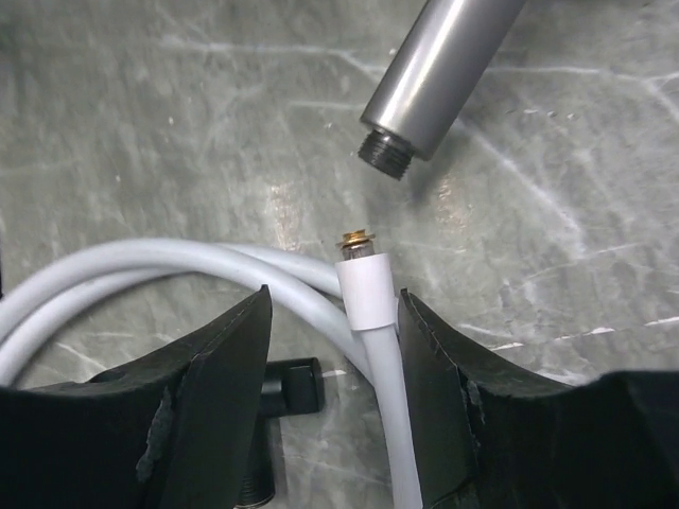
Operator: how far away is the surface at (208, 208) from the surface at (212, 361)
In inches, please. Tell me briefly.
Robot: A string stretched from the surface at (212, 361) to the surface at (208, 208) would measure 5.9 inches.
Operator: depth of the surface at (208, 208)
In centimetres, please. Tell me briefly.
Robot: The range from the camera to the surface at (208, 208) is 22.4 centimetres.
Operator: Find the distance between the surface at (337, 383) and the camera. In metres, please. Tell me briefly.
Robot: In camera coordinates, the surface at (337, 383) has a depth of 0.205 metres.
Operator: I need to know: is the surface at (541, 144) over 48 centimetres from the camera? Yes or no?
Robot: No.
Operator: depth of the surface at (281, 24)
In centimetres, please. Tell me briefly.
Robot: The camera sees the surface at (281, 24) at a depth of 22.6 centimetres.
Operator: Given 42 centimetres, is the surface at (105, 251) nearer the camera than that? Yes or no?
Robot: Yes.
